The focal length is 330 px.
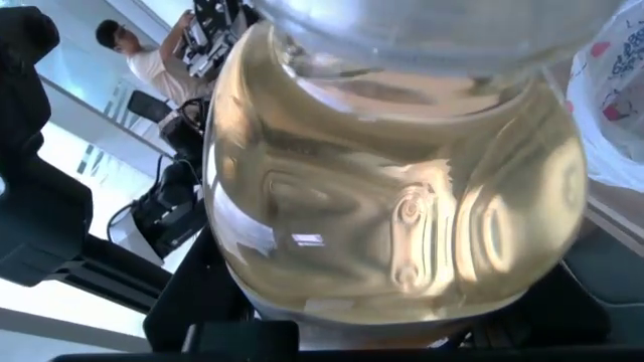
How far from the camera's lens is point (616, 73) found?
0.510 meters

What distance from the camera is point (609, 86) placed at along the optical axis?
0.511 metres

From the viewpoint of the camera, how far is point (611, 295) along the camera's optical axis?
943 millimetres

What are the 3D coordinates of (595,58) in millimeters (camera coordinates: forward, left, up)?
(511, -429, 188)

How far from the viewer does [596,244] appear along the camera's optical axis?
1.018 m

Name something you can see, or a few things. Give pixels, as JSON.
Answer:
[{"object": "bottle", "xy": [404, 201]}]

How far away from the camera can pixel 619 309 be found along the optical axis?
36.13 inches

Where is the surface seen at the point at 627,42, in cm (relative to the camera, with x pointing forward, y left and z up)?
(50.5, -47.3, 21.1)

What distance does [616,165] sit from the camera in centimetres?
43.2

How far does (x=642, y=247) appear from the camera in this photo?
0.447m

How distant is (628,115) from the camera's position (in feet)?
1.685
